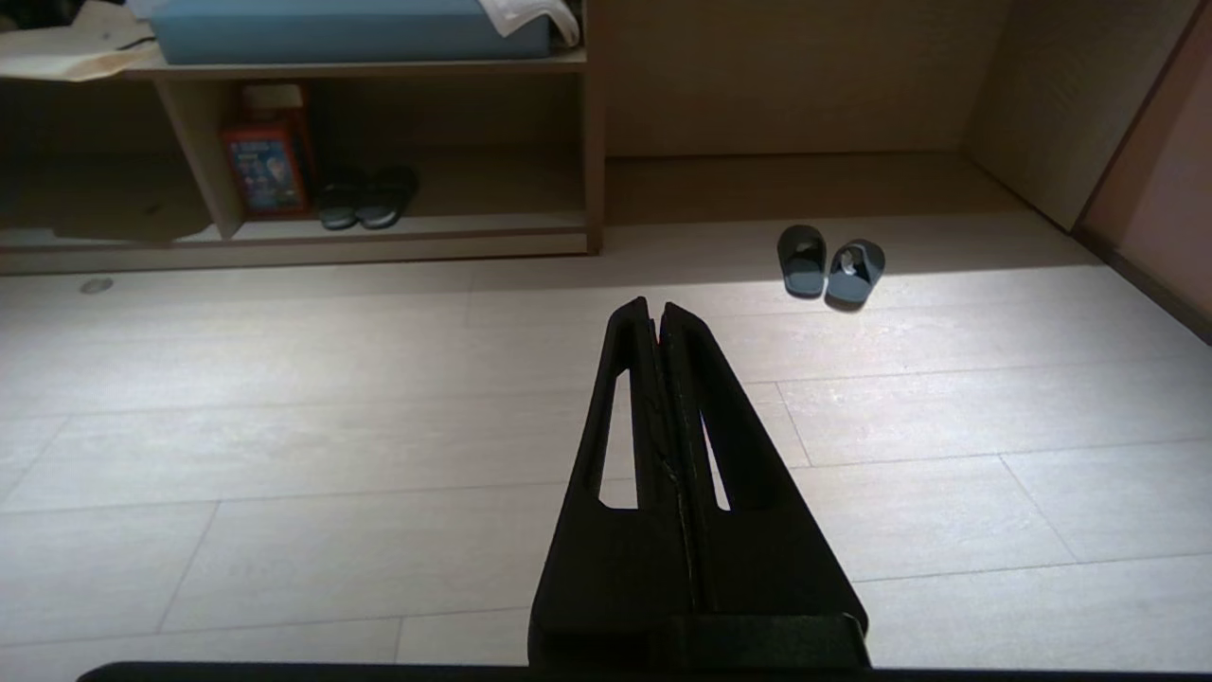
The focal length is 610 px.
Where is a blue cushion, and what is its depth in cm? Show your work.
Location: (212, 31)
Edge pixels: (155, 32), (548, 32)
Size in the image = 548 - 155 = 393 px
Real size ≈ 70.2 cm
Depth = focal length · real size / size in the image = 610 · 70.2 / 393 = 109.0 cm
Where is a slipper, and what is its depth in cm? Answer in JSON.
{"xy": [801, 242], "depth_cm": 140.0}
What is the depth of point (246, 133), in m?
1.293
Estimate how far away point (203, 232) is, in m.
1.345
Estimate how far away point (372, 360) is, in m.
1.137
